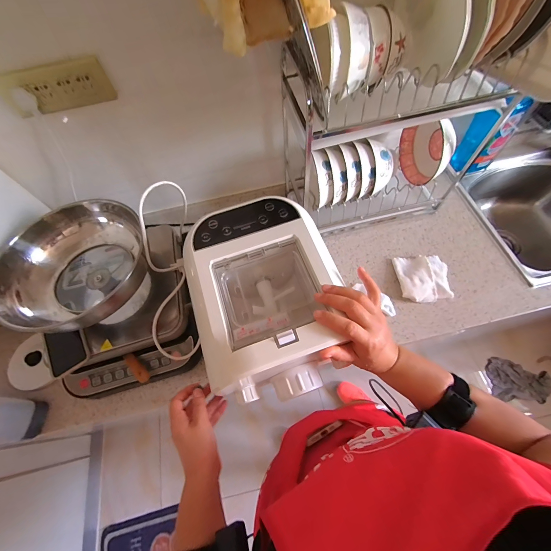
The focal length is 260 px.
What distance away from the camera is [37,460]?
86.8cm

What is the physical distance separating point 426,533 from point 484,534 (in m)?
0.036

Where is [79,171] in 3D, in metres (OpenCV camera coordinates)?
(-0.448, -0.237, 0.592)

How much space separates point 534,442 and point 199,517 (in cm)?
41.5

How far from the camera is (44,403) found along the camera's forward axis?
0.589m

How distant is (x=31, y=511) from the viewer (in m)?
0.815

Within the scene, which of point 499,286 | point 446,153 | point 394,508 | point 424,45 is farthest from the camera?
point 499,286

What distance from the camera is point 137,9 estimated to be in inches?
18.72

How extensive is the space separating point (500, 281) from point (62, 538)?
1.551m

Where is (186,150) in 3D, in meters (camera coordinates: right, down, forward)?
(-0.231, -0.323, 0.671)

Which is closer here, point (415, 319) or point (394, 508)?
point (394, 508)

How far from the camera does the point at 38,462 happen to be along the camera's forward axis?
869 millimetres

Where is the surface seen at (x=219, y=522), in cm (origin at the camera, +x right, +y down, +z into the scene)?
(-7.4, 32.9, 34.4)

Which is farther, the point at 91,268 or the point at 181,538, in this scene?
the point at 91,268

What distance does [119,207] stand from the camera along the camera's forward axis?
540mm

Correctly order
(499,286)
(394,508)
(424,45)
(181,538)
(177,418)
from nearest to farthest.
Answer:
1. (394,508)
2. (181,538)
3. (177,418)
4. (424,45)
5. (499,286)

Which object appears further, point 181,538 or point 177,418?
point 177,418

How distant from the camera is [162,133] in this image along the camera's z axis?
62.7 centimetres

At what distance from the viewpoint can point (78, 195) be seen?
634 millimetres

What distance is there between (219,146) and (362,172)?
37.1 cm

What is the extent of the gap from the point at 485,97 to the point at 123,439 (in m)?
1.602

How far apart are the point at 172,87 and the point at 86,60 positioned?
16.4 cm

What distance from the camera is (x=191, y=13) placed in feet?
1.586
